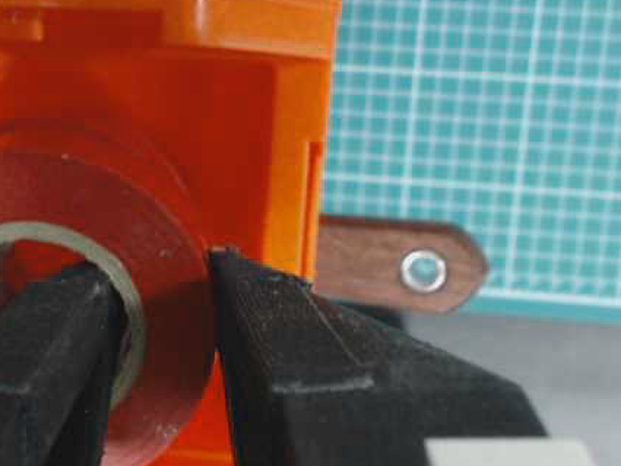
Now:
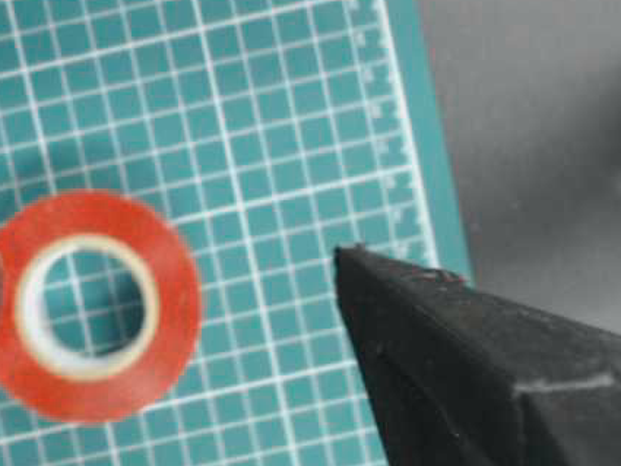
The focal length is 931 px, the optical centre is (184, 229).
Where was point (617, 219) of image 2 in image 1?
out of view
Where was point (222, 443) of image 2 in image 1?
out of view
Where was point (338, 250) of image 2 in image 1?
moved
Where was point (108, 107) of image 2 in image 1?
out of view
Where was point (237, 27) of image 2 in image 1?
out of view
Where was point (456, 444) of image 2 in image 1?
on the gripper
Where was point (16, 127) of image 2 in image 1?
out of view
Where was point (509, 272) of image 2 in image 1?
out of view
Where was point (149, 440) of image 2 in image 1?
out of view
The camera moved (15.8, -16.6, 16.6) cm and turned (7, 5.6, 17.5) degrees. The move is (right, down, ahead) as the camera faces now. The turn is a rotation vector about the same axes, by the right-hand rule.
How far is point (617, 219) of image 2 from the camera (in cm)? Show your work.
Match in image 1: out of view, so can't triangulate
Estimated depth ≈ 26.8 cm
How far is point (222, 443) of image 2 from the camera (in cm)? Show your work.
Match in image 1: out of view, so can't triangulate
Estimated depth ≈ 27.0 cm
